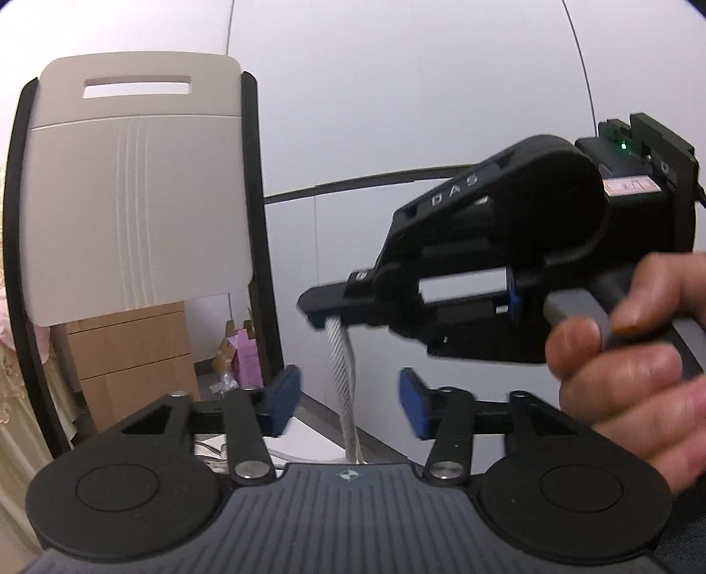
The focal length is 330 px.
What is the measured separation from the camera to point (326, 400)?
1019mm

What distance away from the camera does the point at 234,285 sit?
1.239ft

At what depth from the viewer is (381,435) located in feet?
2.762

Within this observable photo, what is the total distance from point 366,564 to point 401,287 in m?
0.109

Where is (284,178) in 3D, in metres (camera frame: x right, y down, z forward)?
(-0.203, -0.372, 0.992)

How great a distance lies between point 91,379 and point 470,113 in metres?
1.172

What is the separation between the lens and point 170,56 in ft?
0.965

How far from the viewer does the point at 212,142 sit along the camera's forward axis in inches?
13.71

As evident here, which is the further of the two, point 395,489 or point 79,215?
point 79,215

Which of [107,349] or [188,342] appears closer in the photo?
[107,349]

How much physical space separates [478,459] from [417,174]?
2.012 ft

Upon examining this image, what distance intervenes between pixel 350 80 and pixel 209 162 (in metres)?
0.552

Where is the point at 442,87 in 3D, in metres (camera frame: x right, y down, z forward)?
(0.183, -0.406, 0.534)

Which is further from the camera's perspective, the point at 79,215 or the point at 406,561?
the point at 79,215

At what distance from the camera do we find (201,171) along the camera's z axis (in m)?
0.343

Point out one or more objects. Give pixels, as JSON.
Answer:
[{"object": "tabletop", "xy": [309, 441]}, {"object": "lace", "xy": [344, 384]}]

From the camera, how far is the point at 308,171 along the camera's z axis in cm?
89.3

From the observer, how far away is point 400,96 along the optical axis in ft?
2.006
